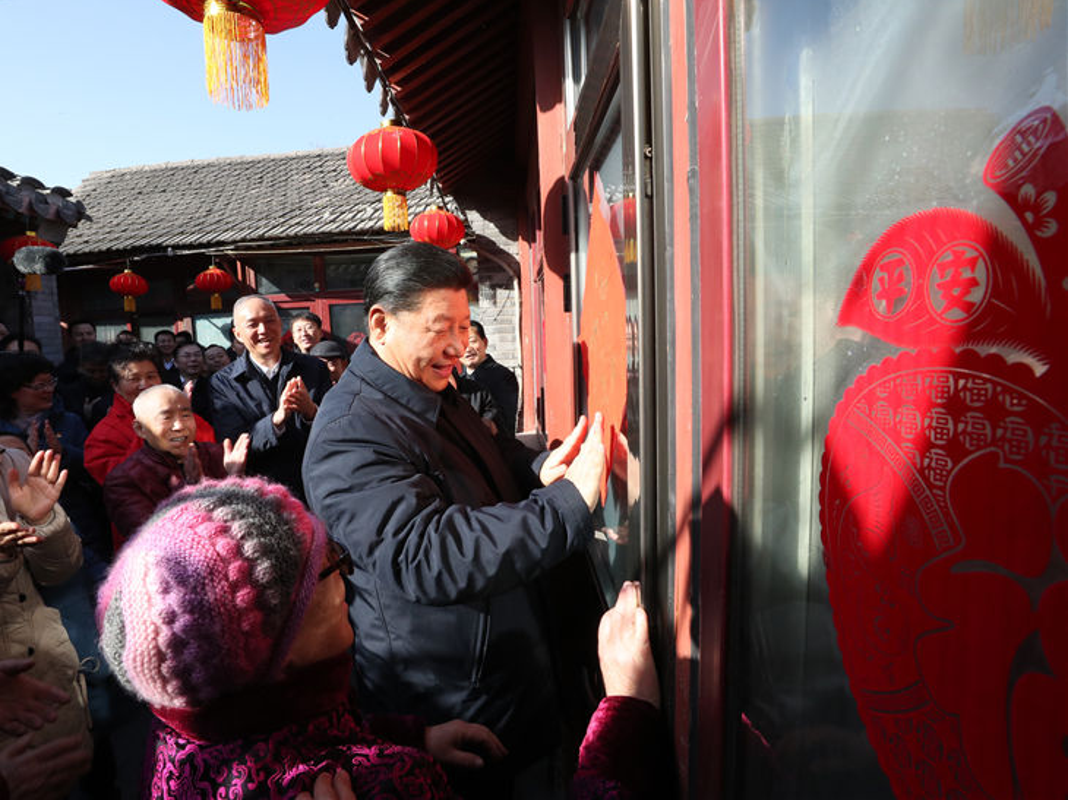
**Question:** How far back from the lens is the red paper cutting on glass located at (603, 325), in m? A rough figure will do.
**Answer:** About 1.61 m

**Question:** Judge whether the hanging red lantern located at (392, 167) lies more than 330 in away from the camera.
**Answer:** Nope

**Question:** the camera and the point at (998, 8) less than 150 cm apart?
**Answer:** Yep

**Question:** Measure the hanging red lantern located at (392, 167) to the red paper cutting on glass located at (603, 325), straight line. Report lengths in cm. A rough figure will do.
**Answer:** About 250 cm

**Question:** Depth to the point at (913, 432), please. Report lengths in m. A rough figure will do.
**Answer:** About 0.73 m

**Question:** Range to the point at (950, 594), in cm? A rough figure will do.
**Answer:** About 71 cm

